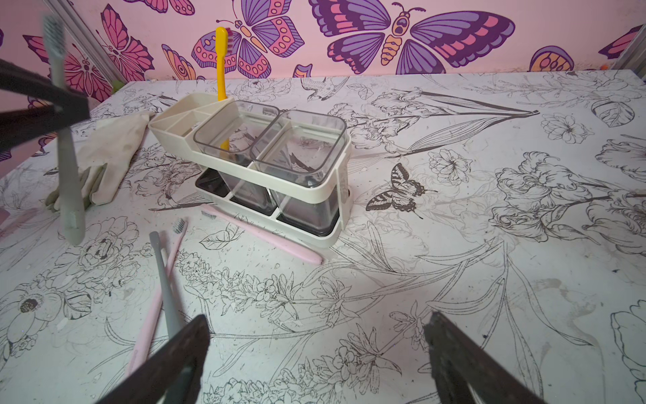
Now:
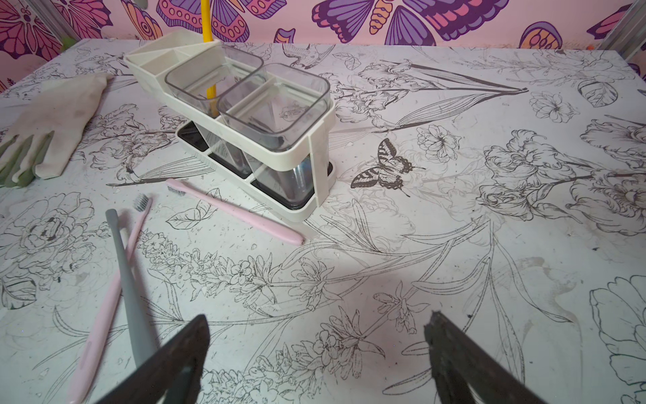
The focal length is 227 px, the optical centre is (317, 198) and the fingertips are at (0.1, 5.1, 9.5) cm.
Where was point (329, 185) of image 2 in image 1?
[348, 210]
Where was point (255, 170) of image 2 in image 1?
[280, 204]
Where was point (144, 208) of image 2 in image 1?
[181, 231]
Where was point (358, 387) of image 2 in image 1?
[376, 402]
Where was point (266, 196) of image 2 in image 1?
[290, 226]
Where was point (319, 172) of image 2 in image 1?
[343, 202]
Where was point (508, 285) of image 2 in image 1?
[524, 306]
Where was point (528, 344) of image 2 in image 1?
[546, 366]
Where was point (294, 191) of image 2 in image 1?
[321, 219]
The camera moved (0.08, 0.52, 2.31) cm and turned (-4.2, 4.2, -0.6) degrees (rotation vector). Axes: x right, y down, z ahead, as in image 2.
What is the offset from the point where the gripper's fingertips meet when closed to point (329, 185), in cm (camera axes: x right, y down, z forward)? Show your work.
Same point in image 1: (348, 210)
Lens distortion: small
Corrected for the turn = (348, 210) rotated by (4.2, -4.2, 0.6) degrees = (331, 194)
Shift in y = 194 - 185 = 9 px, too small to triangulate
Estimated depth ~ 26.4 cm
Right of the camera = (x - centre x) * depth / focal length = (329 - 317) * 26.4 / 227 = 1.4 cm
Down from the camera = (y - centre y) * depth / focal length = (185 - 198) * 26.4 / 227 = -1.5 cm
From the fingertips = (right, down, depth) - fingertips = (1.4, -1.5, 26.4) - (0.1, 5.1, 9.5) = (1.3, -6.6, 16.9) cm
Is that point where the fingertips would close? no
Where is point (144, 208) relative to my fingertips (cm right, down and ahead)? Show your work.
Same point in image 1: (181, 231)
Lens distortion: small
Corrected for the turn = (181, 231) rotated by (4.2, -4.2, 0.6) degrees = (158, 214)
Shift in x = 158 - 144 = 14 px
Pixels from centre = 158 - 317 = -159 px
Depth = (focal length * move right - pixels from centre * move ahead) / shift = (227 * 0.08 - (-159) * 2.31) / 14 = (18.16 - (-367.29)) / 14 = 385.45 / 14 = 27.5 cm
Right of the camera = (x - centre x) * depth / focal length = (144 - 317) * 27.5 / 227 = -21.0 cm
Down from the camera = (y - centre y) * depth / focal length = (208 - 198) * 27.5 / 227 = 1.2 cm
From the fingertips = (right, down, depth) - fingertips = (-21.0, 1.2, 27.5) - (0.1, 5.1, 9.5) = (-21.1, -3.9, 18.0) cm
Is that point where the fingertips would close? no
